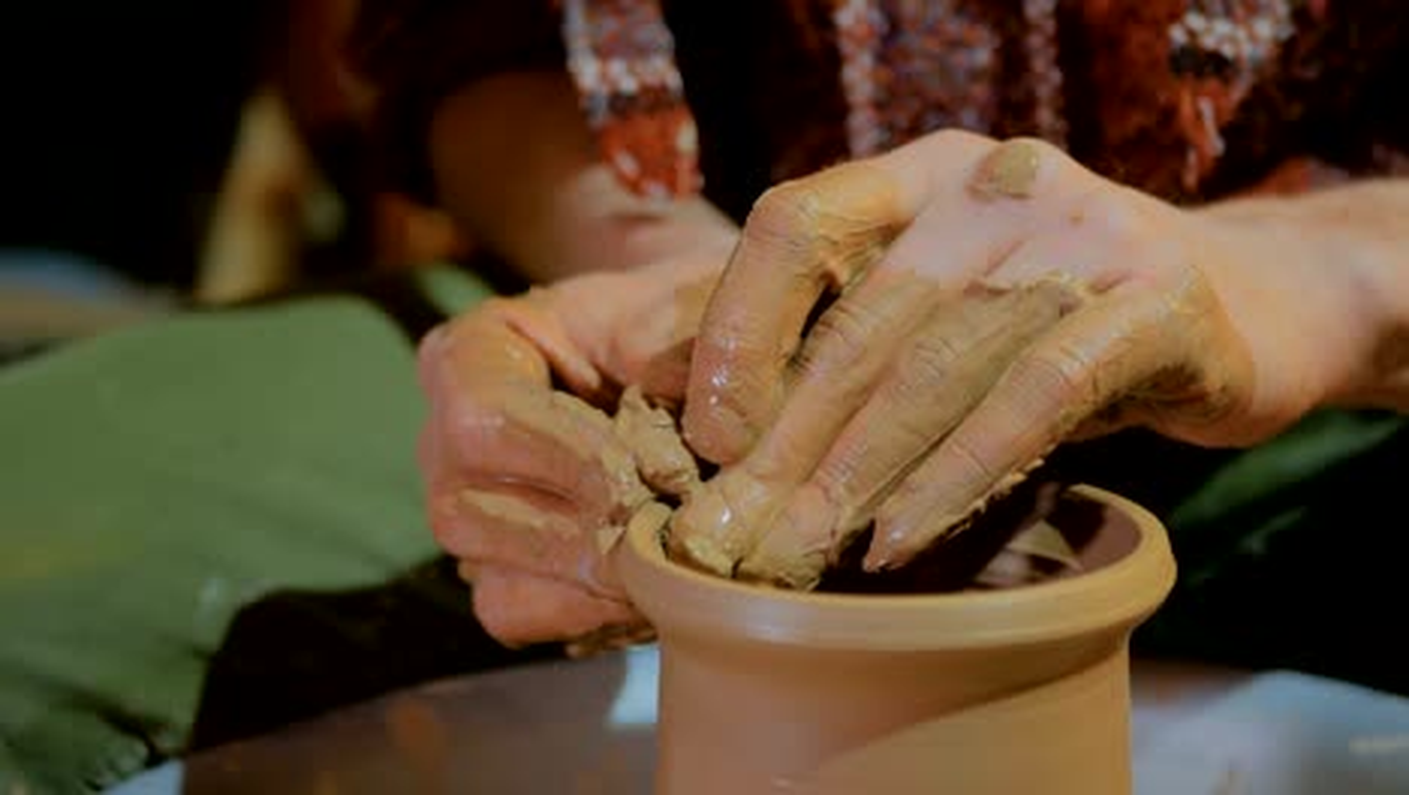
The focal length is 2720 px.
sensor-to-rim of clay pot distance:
671 mm
